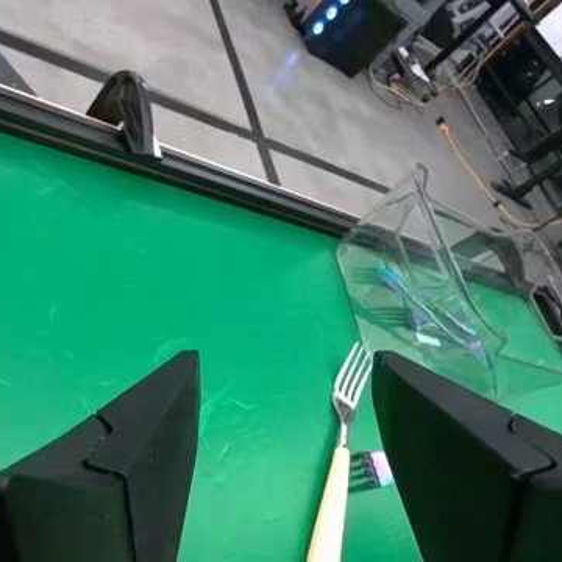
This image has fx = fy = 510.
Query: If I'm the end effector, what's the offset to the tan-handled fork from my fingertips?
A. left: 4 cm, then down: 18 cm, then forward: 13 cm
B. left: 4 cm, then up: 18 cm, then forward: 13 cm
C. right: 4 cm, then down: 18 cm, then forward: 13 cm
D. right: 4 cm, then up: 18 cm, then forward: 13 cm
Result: C
